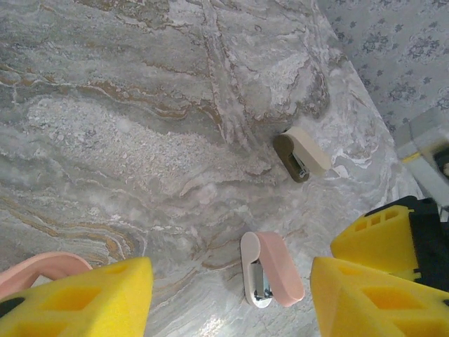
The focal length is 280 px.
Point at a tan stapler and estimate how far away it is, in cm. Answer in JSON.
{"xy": [302, 156], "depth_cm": 30.9}
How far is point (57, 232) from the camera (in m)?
0.177
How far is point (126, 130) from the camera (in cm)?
22.6
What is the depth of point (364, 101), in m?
0.518
